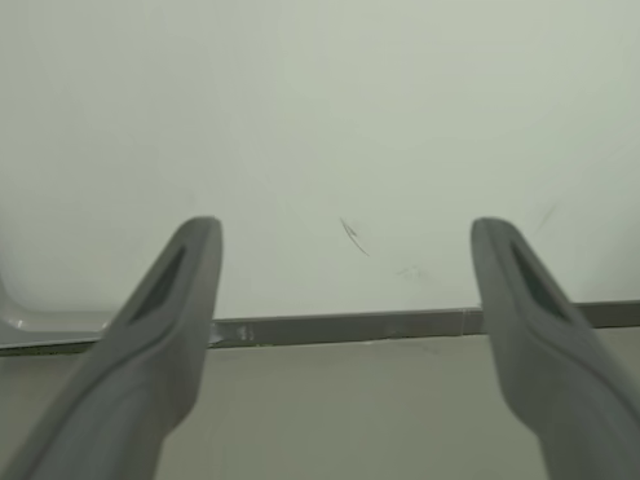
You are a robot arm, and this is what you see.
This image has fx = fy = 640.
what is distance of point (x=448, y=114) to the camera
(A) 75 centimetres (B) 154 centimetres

(A) 75 centimetres

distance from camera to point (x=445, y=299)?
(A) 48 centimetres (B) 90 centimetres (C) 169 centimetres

(B) 90 centimetres

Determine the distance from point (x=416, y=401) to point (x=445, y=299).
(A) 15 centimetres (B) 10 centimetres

(A) 15 centimetres

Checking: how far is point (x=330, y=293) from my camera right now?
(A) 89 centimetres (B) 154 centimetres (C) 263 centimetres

(A) 89 centimetres

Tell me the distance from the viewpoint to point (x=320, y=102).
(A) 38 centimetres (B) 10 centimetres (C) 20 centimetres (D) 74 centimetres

(D) 74 centimetres

